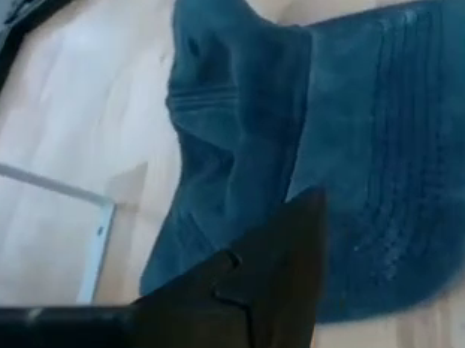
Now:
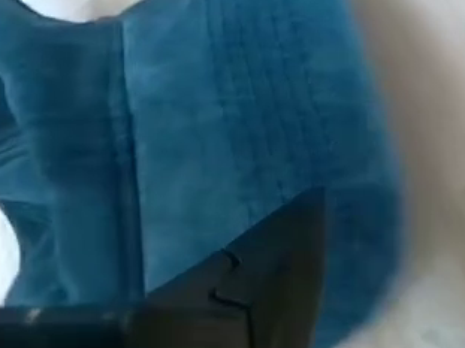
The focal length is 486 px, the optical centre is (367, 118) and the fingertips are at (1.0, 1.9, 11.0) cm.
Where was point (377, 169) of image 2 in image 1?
out of view
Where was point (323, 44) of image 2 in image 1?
[456, 93]
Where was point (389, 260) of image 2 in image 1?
[455, 257]
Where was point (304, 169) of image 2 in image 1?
[416, 175]
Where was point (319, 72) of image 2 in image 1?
[447, 112]
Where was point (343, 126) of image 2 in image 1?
[453, 153]
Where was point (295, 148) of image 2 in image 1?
[415, 159]
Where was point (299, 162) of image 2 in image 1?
[415, 169]
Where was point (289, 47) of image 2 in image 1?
[432, 89]
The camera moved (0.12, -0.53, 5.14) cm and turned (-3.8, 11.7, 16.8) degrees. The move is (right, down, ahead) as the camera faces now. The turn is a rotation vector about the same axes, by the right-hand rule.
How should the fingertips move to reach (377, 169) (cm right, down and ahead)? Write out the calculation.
In image 1: out of view, so can't triangulate
Depth by eye ≈ 13.3 cm
Right of the camera = (x - centre x) * depth / focal length = (377 - 367) * 13.3 / 486 = 0.3 cm
Down from the camera = (y - centre y) * depth / focal length = (169 - 118) * 13.3 / 486 = 1.4 cm
From the fingertips = (right, down, depth) - fingertips = (0.3, 1.4, 13.3) - (1.0, 1.9, 11.0) = (-0.7, -0.5, 2.3) cm
Between the fingers? no
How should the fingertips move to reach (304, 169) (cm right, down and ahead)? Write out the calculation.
In image 1: (416, 175)
Lens distortion: small
Corrected for the turn = (416, 175) rotated by (3.8, -11.7, -16.8) degrees = (327, 141)
Disparity in y = 141 - 169 = -28 px
Pixels from centre = 141 - 118 = 23 px
Depth = (focal length * move down - pixels from centre * move ahead) / disparity = (486 * (-0.53) - 23 * 5.14) / (-28) = (-257.58 - 118.22) / (-28) = -375.8 / (-28) = 13.4 cm
Right of the camera = (x - centre x) * depth / focal length = (304 - 367) * 13.4 / 486 = -1.7 cm
Down from the camera = (y - centre y) * depth / focal length = (169 - 118) * 13.4 / 486 = 1.4 cm
From the fingertips = (right, down, depth) - fingertips = (-1.7, 1.4, 13.4) - (1.0, 1.9, 11.0) = (-2.7, -0.5, 2.4) cm
Between the fingers? no
